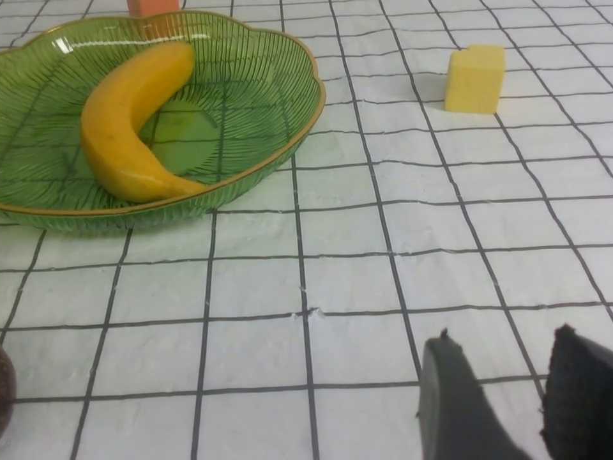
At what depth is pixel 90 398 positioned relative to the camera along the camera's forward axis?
24.3cm

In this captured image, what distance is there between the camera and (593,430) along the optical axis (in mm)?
101

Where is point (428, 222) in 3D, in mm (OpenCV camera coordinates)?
(68, -4, 326)

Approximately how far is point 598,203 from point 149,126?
0.946 ft

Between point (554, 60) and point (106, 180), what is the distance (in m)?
0.355

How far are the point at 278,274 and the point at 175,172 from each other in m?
0.111

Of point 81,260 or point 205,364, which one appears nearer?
point 205,364

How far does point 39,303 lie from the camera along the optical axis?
0.929ft

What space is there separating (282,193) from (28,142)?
0.603 ft

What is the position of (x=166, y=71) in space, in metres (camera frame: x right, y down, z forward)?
(-0.099, -0.112, 0.408)

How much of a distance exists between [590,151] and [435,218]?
123mm

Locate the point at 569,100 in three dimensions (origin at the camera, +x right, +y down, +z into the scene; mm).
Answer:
(185, -91, 422)

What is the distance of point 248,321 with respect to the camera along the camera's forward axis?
27.4cm

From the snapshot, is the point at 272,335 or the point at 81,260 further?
the point at 81,260

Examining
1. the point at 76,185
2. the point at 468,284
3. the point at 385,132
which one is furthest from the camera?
the point at 385,132

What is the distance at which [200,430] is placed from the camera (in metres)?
0.232

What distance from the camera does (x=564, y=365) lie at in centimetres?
10.9

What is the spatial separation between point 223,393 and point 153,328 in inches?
2.02

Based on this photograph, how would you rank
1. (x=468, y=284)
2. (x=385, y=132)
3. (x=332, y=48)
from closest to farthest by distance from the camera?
(x=468, y=284)
(x=385, y=132)
(x=332, y=48)

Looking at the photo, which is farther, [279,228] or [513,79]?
[513,79]

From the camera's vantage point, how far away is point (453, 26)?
0.521 metres

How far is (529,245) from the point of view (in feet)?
1.025

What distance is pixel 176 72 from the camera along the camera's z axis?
419 millimetres
